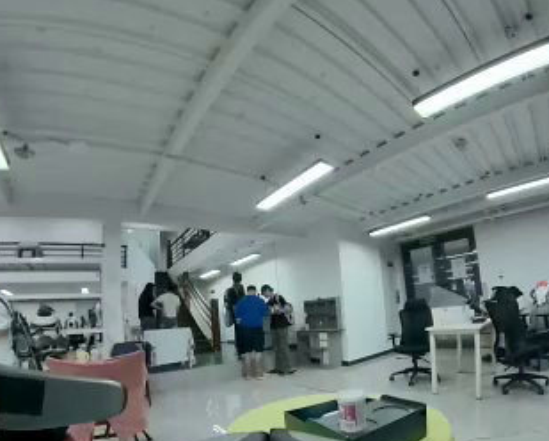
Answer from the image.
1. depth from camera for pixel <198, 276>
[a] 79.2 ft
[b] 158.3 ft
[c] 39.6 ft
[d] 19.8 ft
d
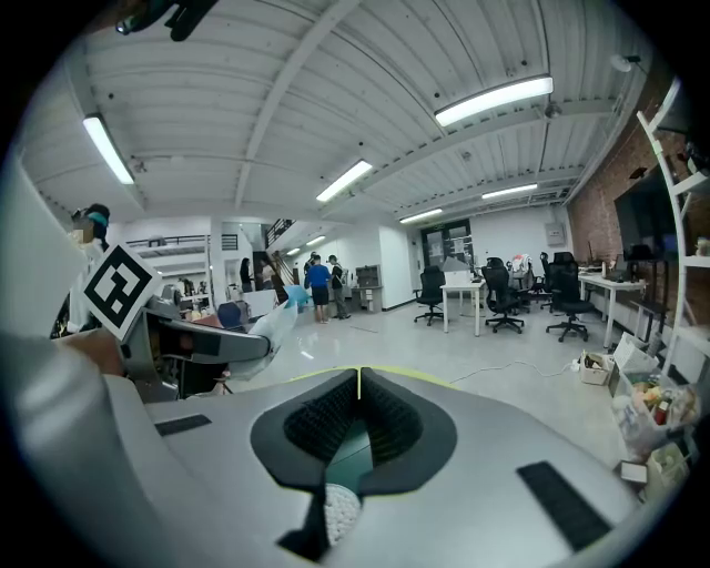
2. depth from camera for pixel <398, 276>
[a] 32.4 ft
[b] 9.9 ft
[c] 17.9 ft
c
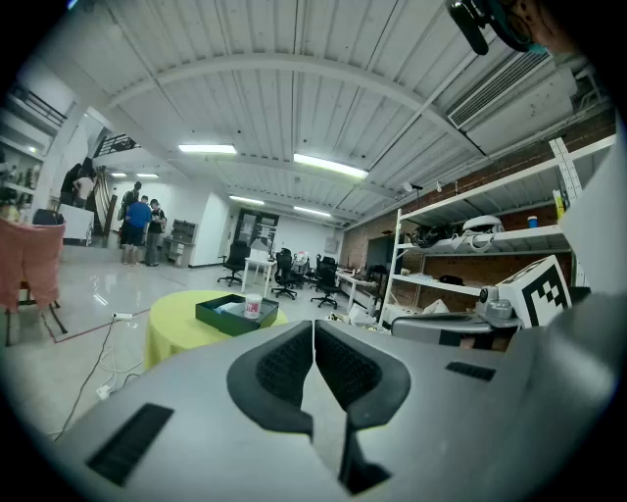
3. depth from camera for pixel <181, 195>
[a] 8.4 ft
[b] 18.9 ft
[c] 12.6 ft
c
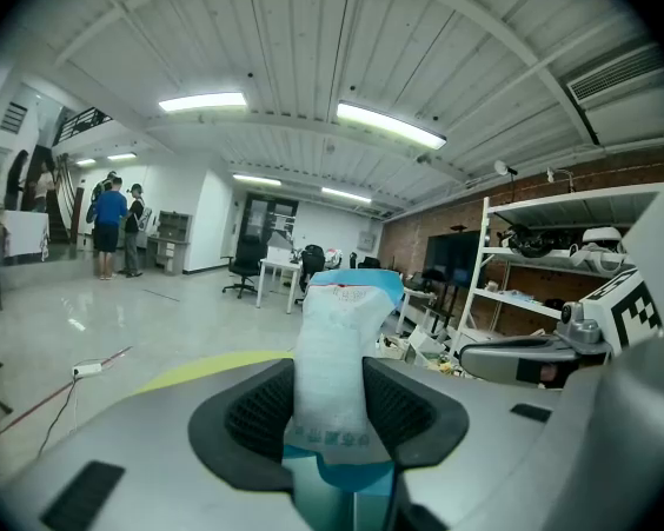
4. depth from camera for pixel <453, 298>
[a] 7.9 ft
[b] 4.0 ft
a
